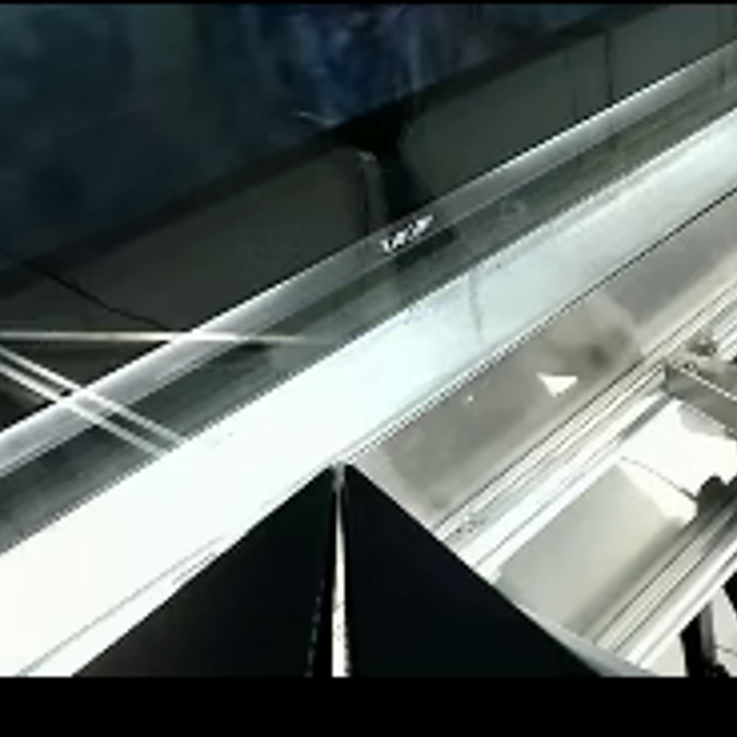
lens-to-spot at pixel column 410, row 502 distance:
37.8 centimeters
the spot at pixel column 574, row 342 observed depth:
42.8 centimeters
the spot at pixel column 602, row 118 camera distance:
41.6 centimeters
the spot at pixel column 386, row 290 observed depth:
34.8 centimeters
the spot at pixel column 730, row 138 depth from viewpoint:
48.2 centimeters
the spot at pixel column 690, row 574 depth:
52.6 centimeters
